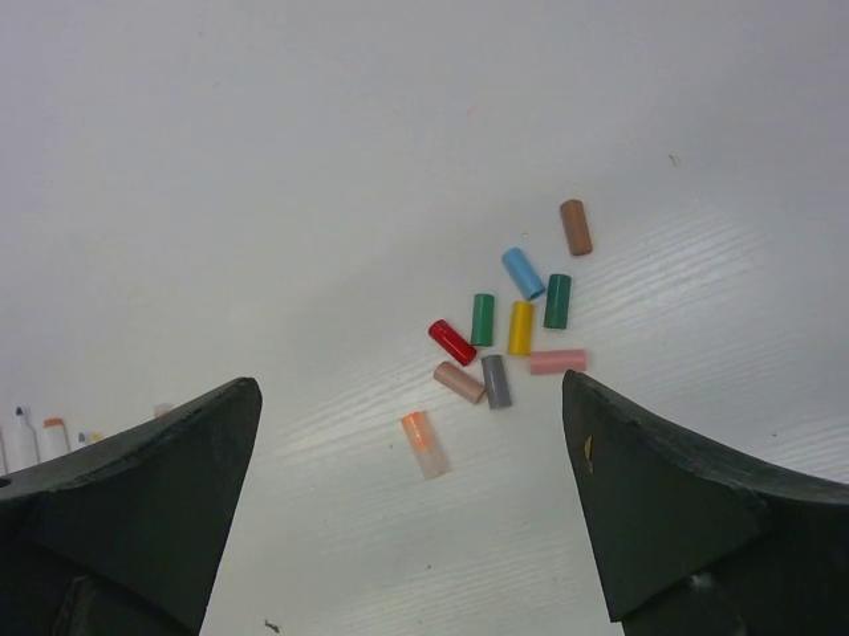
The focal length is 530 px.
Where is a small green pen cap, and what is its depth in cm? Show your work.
Location: (555, 318)
Opposite edges: (554, 327), (560, 275)
Span in pixels = √((560 − 554)² + (327 − 275)²) = 52 px
Real span ≈ 3.0 cm
Distance from the camera = focal length × real span / span in pixels = 530 × 3.0 / 52 = 30.6 cm
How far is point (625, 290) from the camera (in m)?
0.291
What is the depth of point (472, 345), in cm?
31.2
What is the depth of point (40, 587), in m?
0.066
